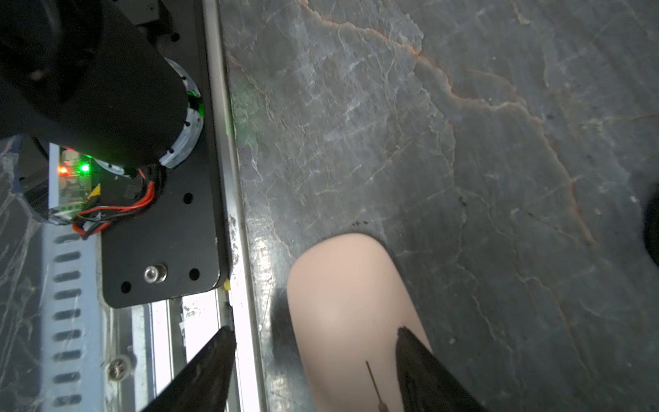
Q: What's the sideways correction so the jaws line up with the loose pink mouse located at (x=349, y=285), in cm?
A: Maybe 1.4 centimeters right.
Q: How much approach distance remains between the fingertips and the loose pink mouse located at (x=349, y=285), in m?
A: That'd be 0.020 meters.
